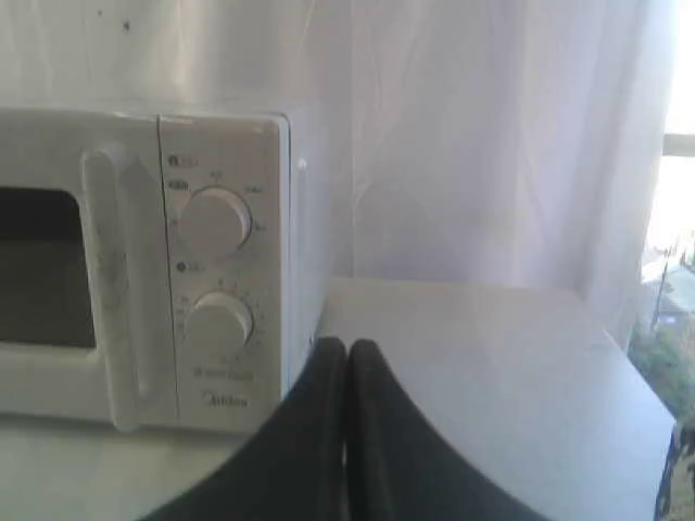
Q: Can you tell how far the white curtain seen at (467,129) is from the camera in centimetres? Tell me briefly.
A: Roughly 67.5 cm from the viewpoint.
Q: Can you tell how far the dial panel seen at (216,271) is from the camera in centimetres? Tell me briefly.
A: Roughly 35.1 cm from the viewpoint.
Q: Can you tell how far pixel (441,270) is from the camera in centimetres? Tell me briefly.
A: Roughly 73.7 cm from the viewpoint.
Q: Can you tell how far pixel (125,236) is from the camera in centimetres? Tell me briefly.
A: Roughly 35.2 cm from the viewpoint.
